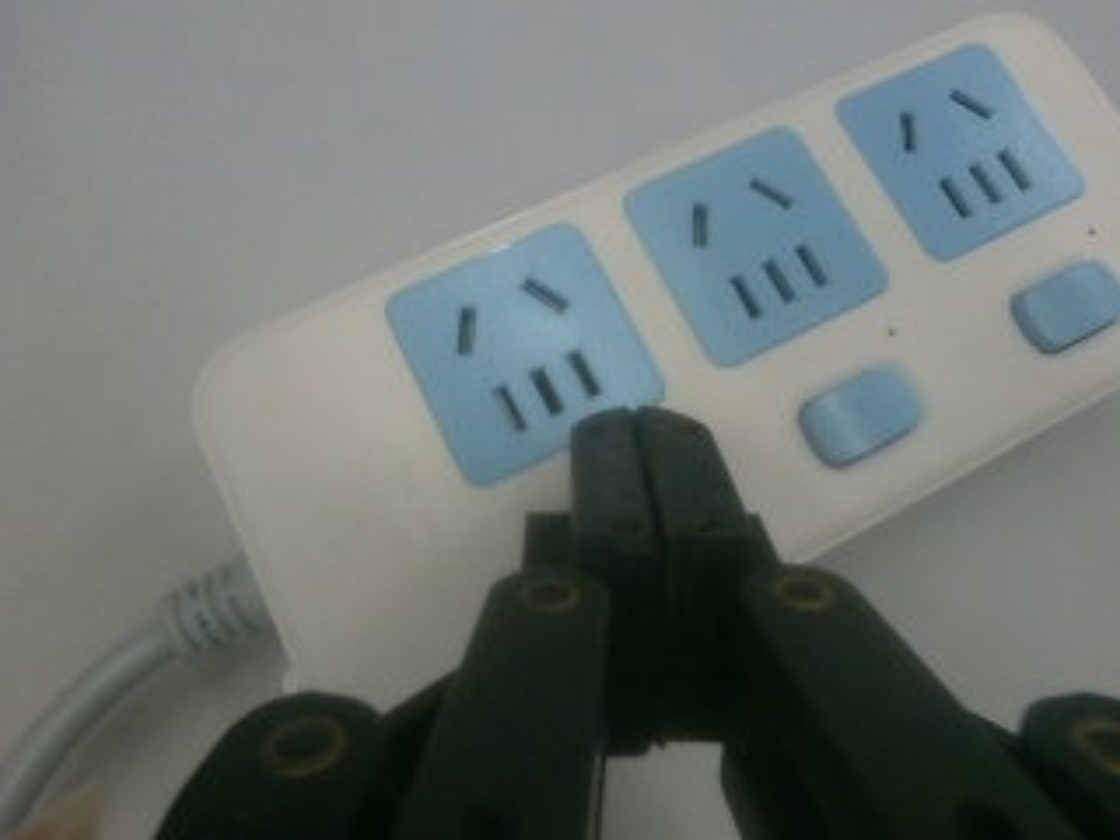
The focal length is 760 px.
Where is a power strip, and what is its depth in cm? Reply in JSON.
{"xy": [873, 278], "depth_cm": 12.4}
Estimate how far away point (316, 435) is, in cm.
11.4
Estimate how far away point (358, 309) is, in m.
0.119
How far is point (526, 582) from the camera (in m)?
0.073
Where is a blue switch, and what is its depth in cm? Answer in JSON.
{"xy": [862, 411], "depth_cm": 11.8}
